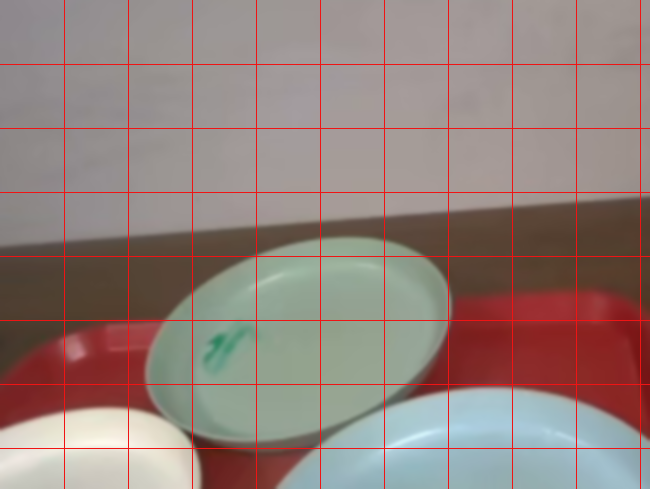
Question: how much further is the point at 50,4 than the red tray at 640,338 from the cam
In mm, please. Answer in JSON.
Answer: {"estimate_mm": 273}

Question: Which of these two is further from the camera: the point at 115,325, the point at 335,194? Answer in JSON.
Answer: {"estimate": "point at 335,194"}

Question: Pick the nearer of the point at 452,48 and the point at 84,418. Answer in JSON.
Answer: {"estimate": "point at 84,418"}

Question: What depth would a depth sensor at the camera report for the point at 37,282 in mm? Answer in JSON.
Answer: {"estimate_mm": 670}

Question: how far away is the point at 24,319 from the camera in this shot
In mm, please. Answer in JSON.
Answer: {"estimate_mm": 609}

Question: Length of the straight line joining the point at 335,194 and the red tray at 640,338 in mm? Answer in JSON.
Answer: {"estimate_mm": 337}

